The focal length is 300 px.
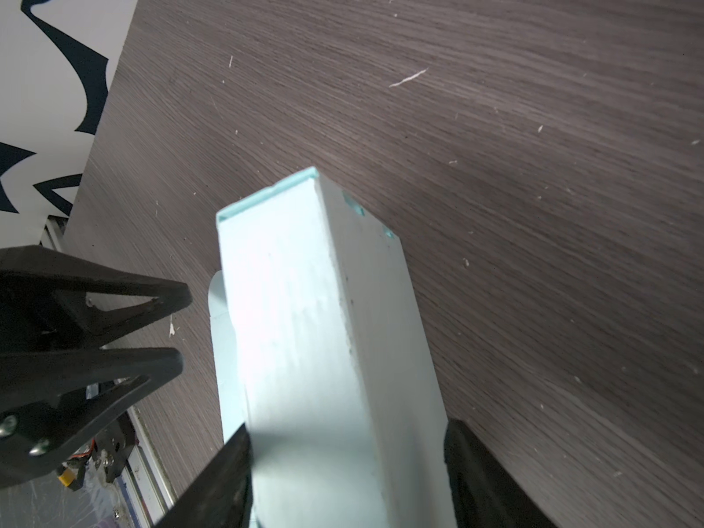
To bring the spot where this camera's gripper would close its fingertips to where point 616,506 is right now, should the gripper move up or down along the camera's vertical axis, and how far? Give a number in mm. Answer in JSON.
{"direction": "down", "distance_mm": 43}

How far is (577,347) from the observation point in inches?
5.18

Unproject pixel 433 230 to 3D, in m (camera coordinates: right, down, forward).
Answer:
(0.046, -0.018, 0.169)

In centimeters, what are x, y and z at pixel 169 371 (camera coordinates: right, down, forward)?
(-9.2, 5.1, 14.9)

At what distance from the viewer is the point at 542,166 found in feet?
0.473

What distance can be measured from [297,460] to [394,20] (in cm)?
23.2

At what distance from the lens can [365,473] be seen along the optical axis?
0.233ft

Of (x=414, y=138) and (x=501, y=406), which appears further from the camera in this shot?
(x=414, y=138)

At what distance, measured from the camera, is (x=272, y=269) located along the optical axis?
88 mm

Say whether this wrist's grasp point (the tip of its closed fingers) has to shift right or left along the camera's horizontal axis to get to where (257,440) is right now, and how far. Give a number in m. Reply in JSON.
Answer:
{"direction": "left", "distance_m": 0.026}

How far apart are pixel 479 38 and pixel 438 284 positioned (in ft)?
0.427

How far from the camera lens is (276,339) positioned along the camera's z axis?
0.085 metres

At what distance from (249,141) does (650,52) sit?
0.252 m

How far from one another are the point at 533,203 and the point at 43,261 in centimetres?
24.9

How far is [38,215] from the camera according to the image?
1.609ft

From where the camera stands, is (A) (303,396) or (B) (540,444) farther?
(B) (540,444)

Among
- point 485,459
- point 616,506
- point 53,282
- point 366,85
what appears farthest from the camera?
point 366,85

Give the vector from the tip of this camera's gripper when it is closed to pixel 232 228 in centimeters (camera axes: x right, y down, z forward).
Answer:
(-3.8, -6.2, 0.2)

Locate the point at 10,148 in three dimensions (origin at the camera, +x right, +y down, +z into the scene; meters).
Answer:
(-0.491, -0.156, 0.429)

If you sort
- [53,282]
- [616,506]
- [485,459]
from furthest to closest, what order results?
[53,282] > [616,506] > [485,459]

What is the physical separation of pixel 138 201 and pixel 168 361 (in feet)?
0.924

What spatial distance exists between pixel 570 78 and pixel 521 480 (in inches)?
7.11

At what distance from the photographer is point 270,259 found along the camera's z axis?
89 millimetres

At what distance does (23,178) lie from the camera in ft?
1.492

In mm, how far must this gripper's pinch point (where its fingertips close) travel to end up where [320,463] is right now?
20

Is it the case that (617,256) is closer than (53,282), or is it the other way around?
(617,256)

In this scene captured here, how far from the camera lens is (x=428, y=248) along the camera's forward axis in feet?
0.556
